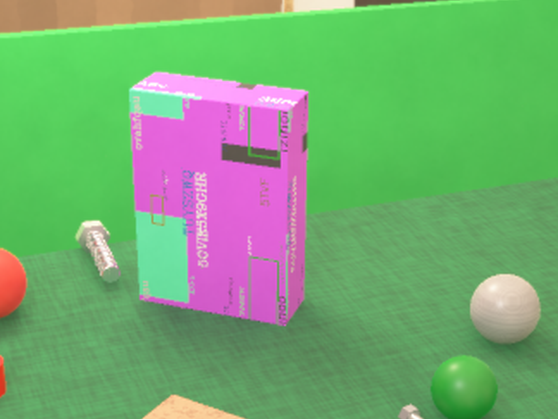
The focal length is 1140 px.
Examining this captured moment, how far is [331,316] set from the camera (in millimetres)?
1128

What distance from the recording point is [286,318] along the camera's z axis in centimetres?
110.9

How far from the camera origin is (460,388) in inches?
36.55

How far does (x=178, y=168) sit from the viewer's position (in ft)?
3.544

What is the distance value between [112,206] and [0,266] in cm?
53.0

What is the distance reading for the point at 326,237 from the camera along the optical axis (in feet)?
4.253

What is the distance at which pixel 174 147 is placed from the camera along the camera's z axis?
1.073 meters

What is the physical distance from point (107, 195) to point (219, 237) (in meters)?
0.545

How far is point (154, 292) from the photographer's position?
1.145m

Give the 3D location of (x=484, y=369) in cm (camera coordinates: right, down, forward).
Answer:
(17.2, 13.4, 94.0)

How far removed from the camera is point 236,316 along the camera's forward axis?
1.123 metres

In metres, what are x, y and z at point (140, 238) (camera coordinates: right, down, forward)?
(-0.136, 0.029, 1.126)
